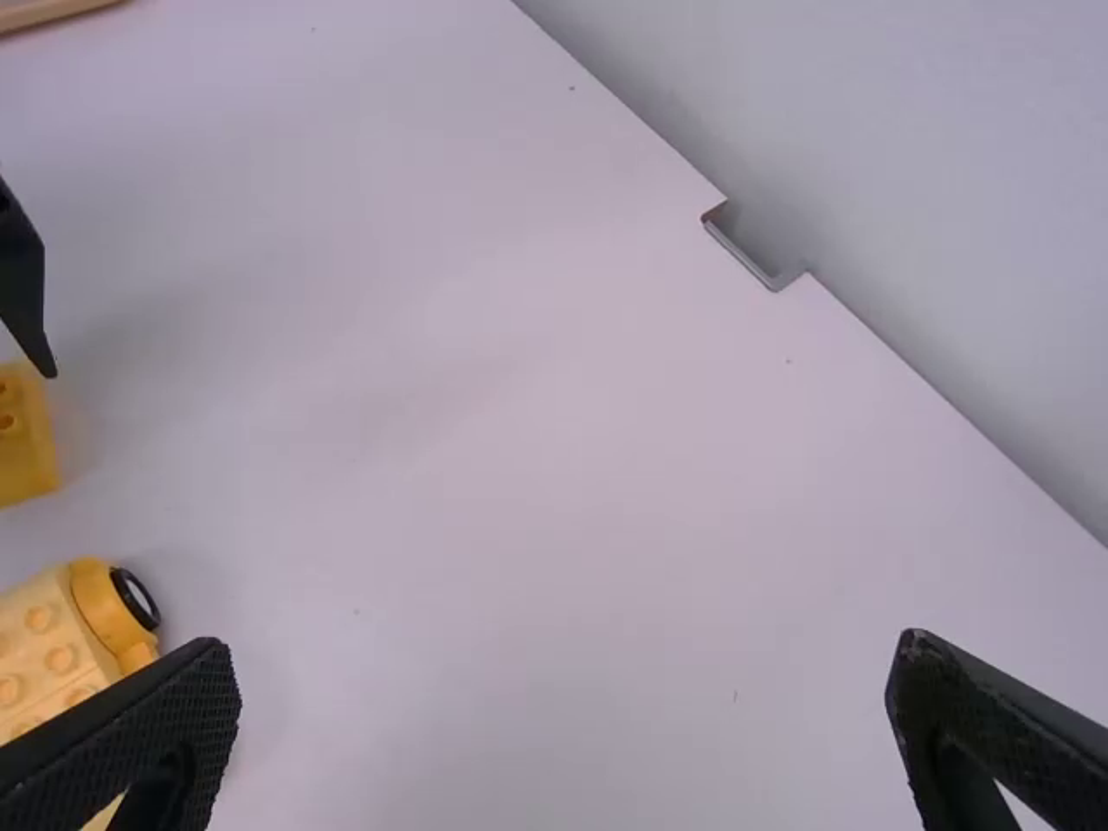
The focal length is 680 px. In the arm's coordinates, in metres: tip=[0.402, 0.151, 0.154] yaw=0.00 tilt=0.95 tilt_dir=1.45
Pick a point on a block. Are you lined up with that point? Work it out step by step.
Block: pixel (28, 466)
Going straight down, the gripper lands at: (484, 743)
Gap right in the picture ≈ -0.186 m
Gap up in the picture ≈ 0.099 m
Picture right, in the arm's axes = (cos(yaw), sin(yaw)) = (cos(0.00), sin(0.00)) = (1.000, 0.000)
Picture up, in the arm's axes = (-sin(yaw), cos(yaw)) = (0.000, 1.000)
Move = gap right · picture right + gap up · picture up = -0.186 · (1.000, 0.000) + 0.099 · (0.000, 1.000) = (-0.186, 0.099) m
Target = tip + move = (0.402, 0.151) + (-0.186, 0.099) = (0.216, 0.250) m
Distance to move = √((-0.186)² + 0.099²) = 0.211 m
Lined up (within 0.02 m)? 0.211 ≥ 0.02, so no
